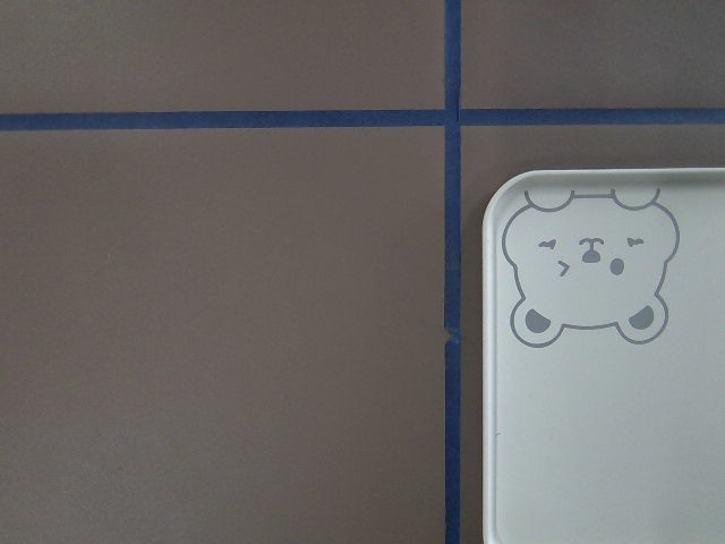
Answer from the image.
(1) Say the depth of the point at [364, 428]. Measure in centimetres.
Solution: 33.9 centimetres from the camera.
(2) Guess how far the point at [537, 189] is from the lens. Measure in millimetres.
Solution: Looks like 327 millimetres.
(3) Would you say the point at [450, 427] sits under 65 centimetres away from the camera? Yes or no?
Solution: Yes.
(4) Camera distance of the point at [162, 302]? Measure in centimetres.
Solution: Depth: 32.8 centimetres.
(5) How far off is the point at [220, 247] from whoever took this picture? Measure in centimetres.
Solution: It's 32.6 centimetres away.
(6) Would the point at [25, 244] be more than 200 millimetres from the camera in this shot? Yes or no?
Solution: Yes.
